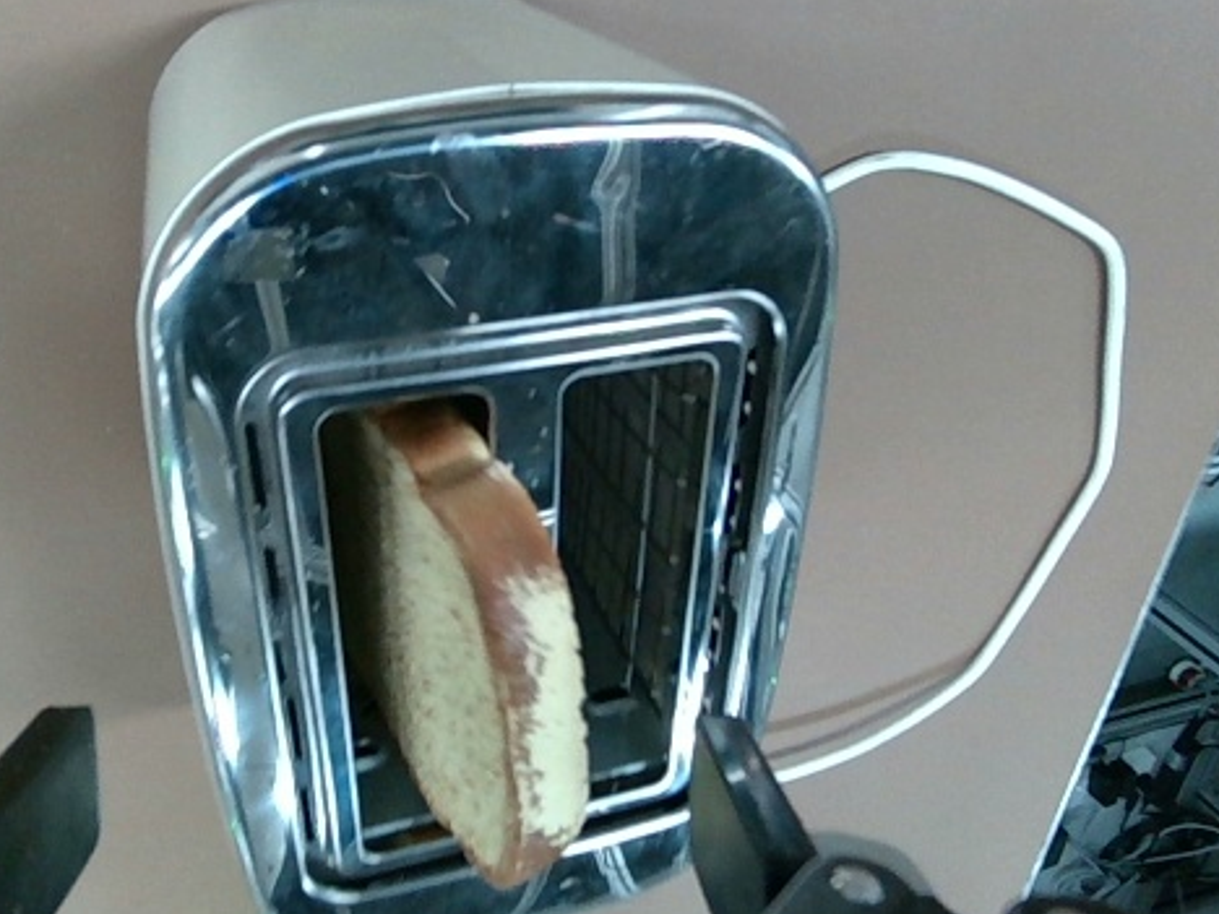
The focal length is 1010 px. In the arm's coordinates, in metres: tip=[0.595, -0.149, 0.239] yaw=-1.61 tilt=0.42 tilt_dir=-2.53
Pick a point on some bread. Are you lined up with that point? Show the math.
Bread: at (459, 636)
Going straight down, the gripper lands at: (341, 526)
Offset right in the picture ≈ 0.018 m
Offset up in the picture ≈ -0.012 m
Picture right, in the arm's axes = (cos(yaw), sin(yaw)) = (cos(-1.61), sin(-1.61)) = (-0.039, -0.999)
Picture up, in the arm's axes = (-sin(yaw), cos(yaw)) = (0.999, -0.039)
Move = offset right × picture right + offset up × picture up = 0.018 × (-0.039, -0.999) + (-0.012) × (0.999, -0.039) = (-0.013, -0.018) m
Target = tip + move = (0.595, -0.149) + (-0.013, -0.018) = (0.582, -0.167) m
Length of the move = √((-0.013)² + (-0.018)²) = 0.022 m
Lined up (within 0.02 m)? 0.022 ≥ 0.02, so no
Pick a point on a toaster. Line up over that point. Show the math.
Toaster: at (412, 82)
Going straight down, the gripper lands at: (341, 526)
Offset right in the picture ≈ 0.022 m
Offset up in the picture ≈ 0.090 m
Picture right, in the arm's axes = (cos(yaw), sin(yaw)) = (cos(-1.61), sin(-1.61)) = (-0.039, -0.999)
Picture up, in the arm's axes = (-sin(yaw), cos(yaw)) = (0.999, -0.039)
Move = offset right × picture right + offset up × picture up = 0.022 × (-0.039, -0.999) + 0.090 × (0.999, -0.039) = (0.089, -0.025) m
Target = tip + move = (0.595, -0.149) + (0.089, -0.025) = (0.684, -0.174) m
Length of the move = √(0.089² + (-0.025)²) = 0.092 m
Lined up before moving (within 0.02 m)? 0.092 ≥ 0.02, so no
